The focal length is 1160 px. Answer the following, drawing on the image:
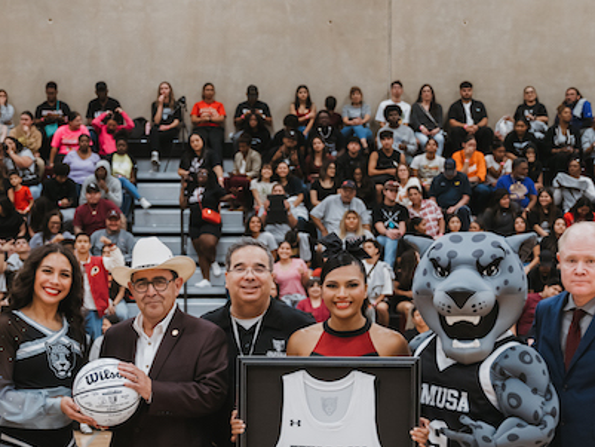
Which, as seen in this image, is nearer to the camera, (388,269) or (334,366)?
(334,366)

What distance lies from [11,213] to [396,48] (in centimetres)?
776

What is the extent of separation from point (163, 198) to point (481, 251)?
1394 cm

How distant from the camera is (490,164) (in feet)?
56.1

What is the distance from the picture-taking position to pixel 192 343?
13.6 ft

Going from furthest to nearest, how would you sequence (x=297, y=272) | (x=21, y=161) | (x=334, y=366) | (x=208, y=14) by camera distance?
(x=208, y=14), (x=21, y=161), (x=297, y=272), (x=334, y=366)

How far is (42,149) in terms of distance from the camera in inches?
697

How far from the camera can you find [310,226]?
49.5 ft

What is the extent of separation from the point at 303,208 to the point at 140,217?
2.64 m

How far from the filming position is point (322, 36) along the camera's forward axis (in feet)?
64.9

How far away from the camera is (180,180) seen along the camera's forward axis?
17289 millimetres

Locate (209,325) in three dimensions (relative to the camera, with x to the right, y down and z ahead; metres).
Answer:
(-0.32, 0.37, 4.19)

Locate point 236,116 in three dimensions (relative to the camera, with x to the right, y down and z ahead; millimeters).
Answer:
(-974, -1695, 18691)

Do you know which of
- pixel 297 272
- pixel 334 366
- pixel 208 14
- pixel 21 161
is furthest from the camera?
pixel 208 14

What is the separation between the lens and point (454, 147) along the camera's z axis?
17.9m

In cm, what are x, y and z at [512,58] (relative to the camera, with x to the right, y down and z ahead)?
(364, -278, 2003)

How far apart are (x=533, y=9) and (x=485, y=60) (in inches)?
46.1

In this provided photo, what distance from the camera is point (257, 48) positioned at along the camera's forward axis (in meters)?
19.7

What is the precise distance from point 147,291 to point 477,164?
13.2m

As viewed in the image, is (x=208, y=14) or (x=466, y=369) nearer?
(x=466, y=369)

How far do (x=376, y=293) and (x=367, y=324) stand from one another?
8.75 m

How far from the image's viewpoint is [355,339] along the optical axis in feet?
13.5

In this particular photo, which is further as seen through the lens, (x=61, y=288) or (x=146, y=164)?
(x=146, y=164)
